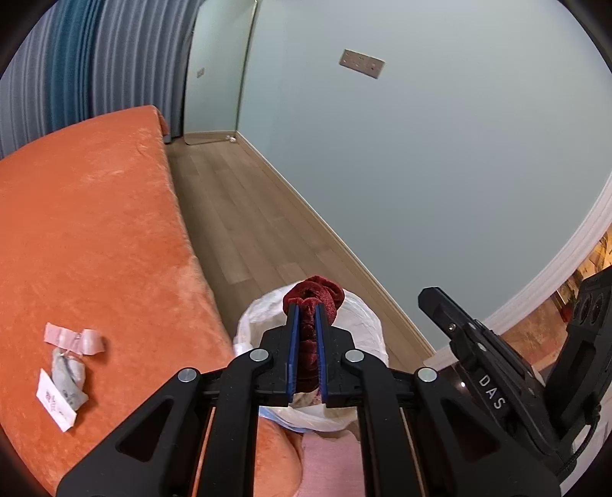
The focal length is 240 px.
estimated depth of the surface at column 221, row 434 (inches)	1.7
estimated depth of the switch plate at pixel column 361, row 63 (inches)	31.7
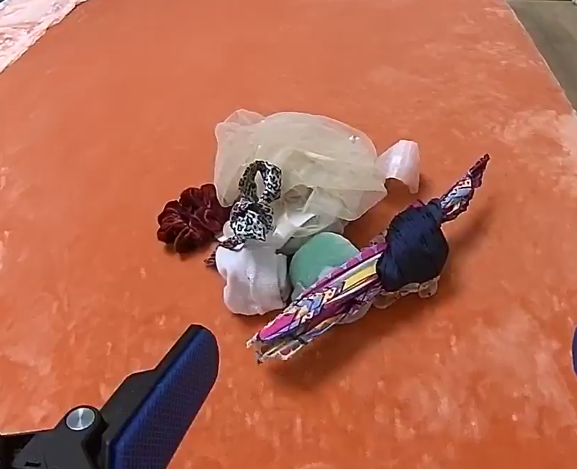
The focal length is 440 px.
estimated depth of the bed at pixel column 321, row 21 (inches)	28.2
estimated depth of the wrapper at pixel column 363, row 282 (inches)	12.0
